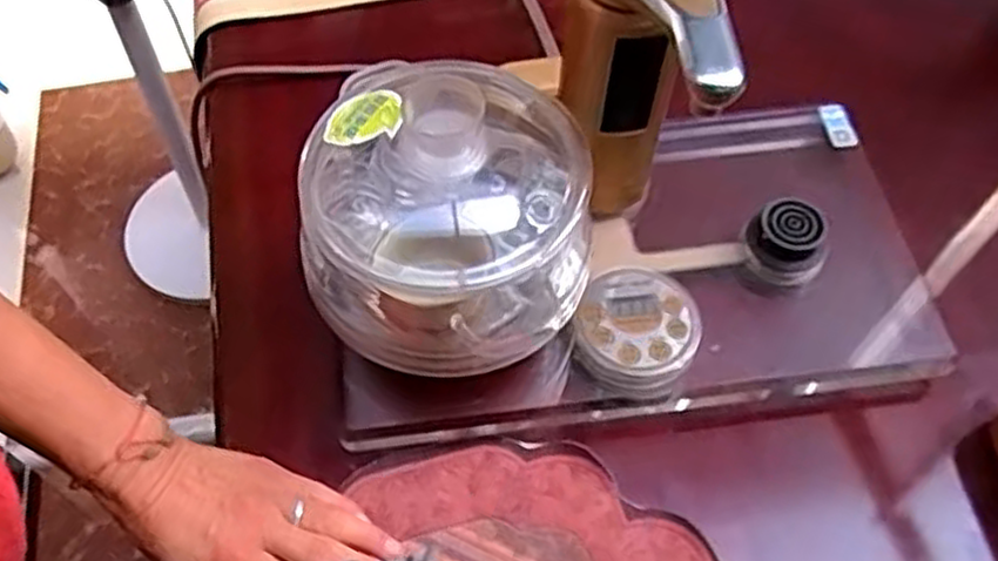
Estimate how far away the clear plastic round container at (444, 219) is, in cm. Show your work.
Endpoints: (442, 60), (442, 377)
Actual size ≈ 16.9 cm
Size in pixels = 377 − 60 = 317 px
Focal length ≈ 870 px
Distance = focal length × actual size / size in pixels = 870 × 16.9 / 317 = 46.4 cm
